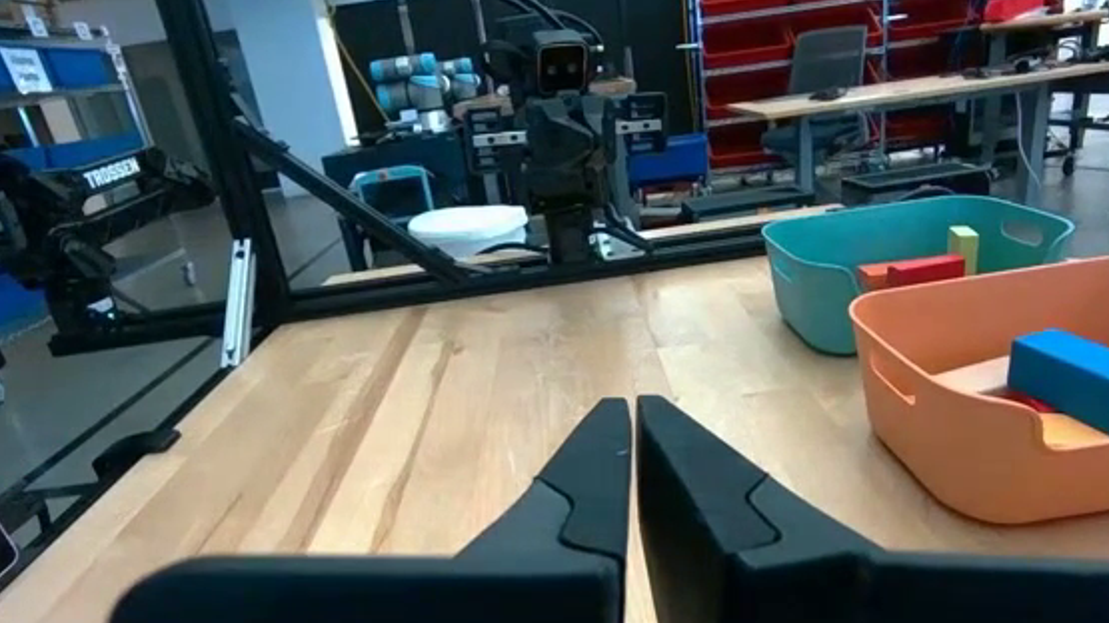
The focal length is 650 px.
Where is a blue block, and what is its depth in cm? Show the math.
Location: (1104, 386)
Edges: (1073, 416), (1100, 345)
Size in pixels = √((1100 - 1073)² + (416 - 345)²) = 76 px
Real size ≈ 4.0 cm
Distance from the camera = focal length · real size / size in pixels = 650 · 4.0 / 76 = 34.2 cm
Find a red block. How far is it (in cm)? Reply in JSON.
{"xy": [912, 268], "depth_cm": 52.2}
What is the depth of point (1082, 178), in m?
3.792
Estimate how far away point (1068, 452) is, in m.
0.280
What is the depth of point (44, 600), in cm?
36.1
